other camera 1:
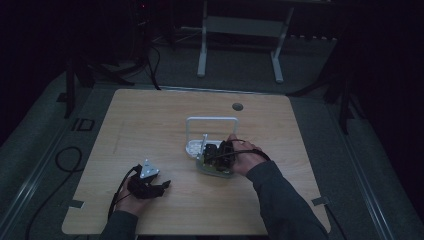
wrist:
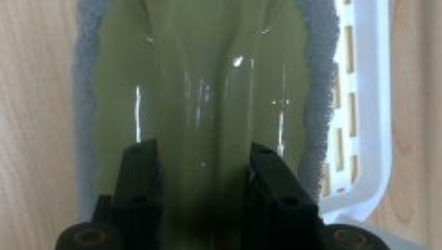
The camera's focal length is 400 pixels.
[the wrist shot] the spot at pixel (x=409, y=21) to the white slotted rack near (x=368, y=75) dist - 53 mm
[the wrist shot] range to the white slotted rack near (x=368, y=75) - 206 mm
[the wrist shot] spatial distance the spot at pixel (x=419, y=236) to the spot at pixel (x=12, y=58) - 249 mm
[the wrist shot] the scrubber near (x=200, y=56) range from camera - 89 mm
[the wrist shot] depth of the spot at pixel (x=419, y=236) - 262 mm
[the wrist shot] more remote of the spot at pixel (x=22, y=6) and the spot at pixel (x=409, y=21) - The spot at pixel (x=409, y=21)
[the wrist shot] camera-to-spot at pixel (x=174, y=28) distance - 88 mm
